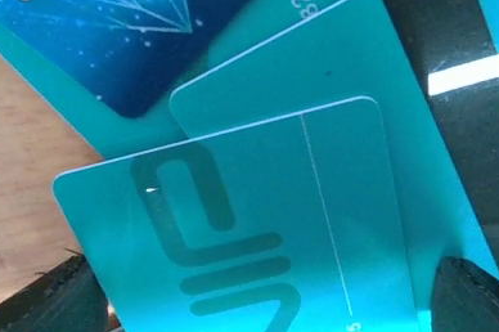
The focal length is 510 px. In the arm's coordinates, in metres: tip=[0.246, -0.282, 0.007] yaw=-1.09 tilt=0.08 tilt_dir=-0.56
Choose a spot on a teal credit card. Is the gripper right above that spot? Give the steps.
Teal credit card: pixel (246, 247)
Spot straight below the gripper: (269, 286)
Offset right in the image: about -0.005 m
Offset up in the image: about 0.012 m
Image right, in the arm's axes = (cos(yaw), sin(yaw)) = (cos(-1.09), sin(-1.09)) = (0.462, -0.887)
Image up, in the arm's axes = (-sin(yaw), cos(yaw)) = (0.887, 0.462)
Move = offset right * image right + offset up * image up = -0.005 * (0.462, -0.887) + 0.012 * (0.887, 0.462) = (0.008, 0.010) m
New position = tip + move = (0.246, -0.282) + (0.008, 0.010) = (0.254, -0.272) m
Distance to move = sqrt(0.008^2 + 0.010^2) = 0.013 m
Lined up (within 0.02 m)? 0.013 < 0.02, so yes
